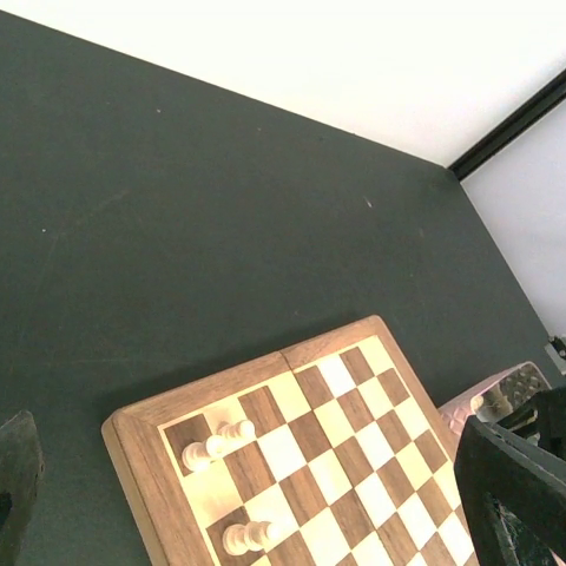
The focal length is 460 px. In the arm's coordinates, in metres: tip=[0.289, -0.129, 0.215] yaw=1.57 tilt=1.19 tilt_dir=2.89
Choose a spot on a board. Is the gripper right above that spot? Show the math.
Board: at (346, 465)
Where the gripper would land: (42, 565)
Error right in the picture ≈ 0.190 m
Error up in the picture ≈ 0.075 m
Picture right, in the arm's axes = (cos(yaw), sin(yaw)) = (cos(1.57), sin(1.57)) = (0.001, 1.000)
Picture up, in the arm's axes = (-sin(yaw), cos(yaw)) = (-1.000, 0.001)
Move = error right × picture right + error up × picture up = 0.190 × (0.001, 1.000) + 0.075 × (-1.000, 0.001) = (-0.075, 0.190) m
Target = tip + move = (0.289, -0.129) + (-0.075, 0.190) = (0.214, 0.061) m
Length of the move = √((-0.075)² + 0.190²) = 0.204 m
Lined up (within 0.02 m)? 0.204 ≥ 0.02, so no
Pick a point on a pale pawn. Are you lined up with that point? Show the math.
Pale pawn: at (241, 539)
Where the gripper would land: (42, 565)
Error right in the picture ≈ 0.097 m
Error up in the picture ≈ 0.016 m
Picture right, in the arm's axes = (cos(yaw), sin(yaw)) = (cos(1.57), sin(1.57)) = (0.001, 1.000)
Picture up, in the arm's axes = (-sin(yaw), cos(yaw)) = (-1.000, 0.001)
Move = error right × picture right + error up × picture up = 0.097 × (0.001, 1.000) + 0.016 × (-1.000, 0.001) = (-0.016, 0.097) m
Target = tip + move = (0.289, -0.129) + (-0.016, 0.097) = (0.273, -0.032) m
Length of the move = √((-0.016)² + 0.097²) = 0.098 m
Lined up (within 0.02 m)? 0.098 ≥ 0.02, so no
